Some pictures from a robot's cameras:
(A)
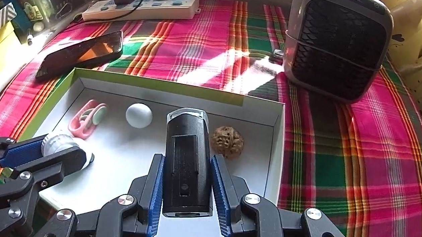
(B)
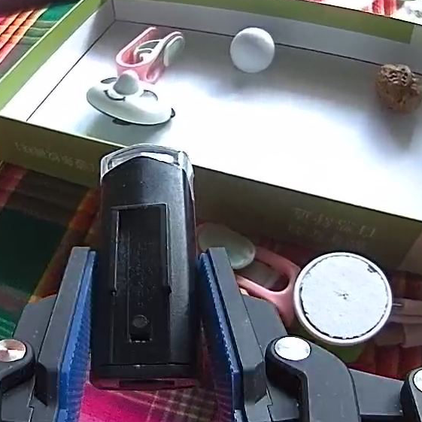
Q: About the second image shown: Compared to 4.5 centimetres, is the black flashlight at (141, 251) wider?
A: Nope.
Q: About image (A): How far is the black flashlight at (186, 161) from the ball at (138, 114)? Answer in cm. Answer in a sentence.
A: The distance is about 9.5 centimetres.
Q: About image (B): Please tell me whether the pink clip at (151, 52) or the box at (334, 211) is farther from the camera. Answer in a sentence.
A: I'd go with the pink clip.
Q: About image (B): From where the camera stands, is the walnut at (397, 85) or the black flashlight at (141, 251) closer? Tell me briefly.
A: The black flashlight, I think.
